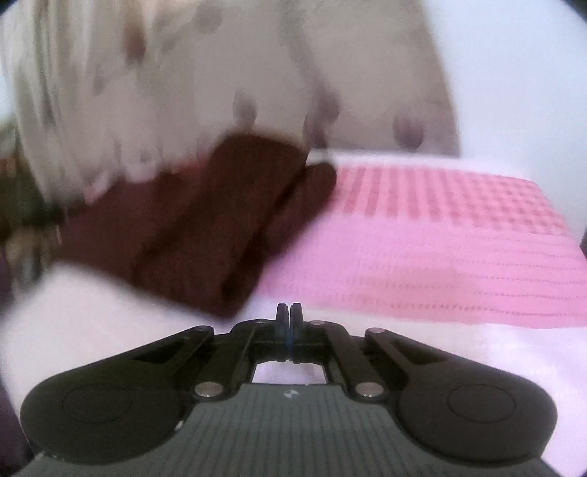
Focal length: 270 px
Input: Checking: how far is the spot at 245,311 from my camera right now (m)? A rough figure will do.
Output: 0.21 metres.
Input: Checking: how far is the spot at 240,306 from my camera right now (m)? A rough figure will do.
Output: 0.21 metres.
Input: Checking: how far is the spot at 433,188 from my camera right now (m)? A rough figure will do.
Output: 0.32 metres.
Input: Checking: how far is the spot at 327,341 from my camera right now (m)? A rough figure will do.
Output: 0.09 metres.
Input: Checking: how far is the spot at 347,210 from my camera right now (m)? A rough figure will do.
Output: 0.31 metres.
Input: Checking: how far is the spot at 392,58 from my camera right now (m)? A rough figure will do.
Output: 0.34 metres.
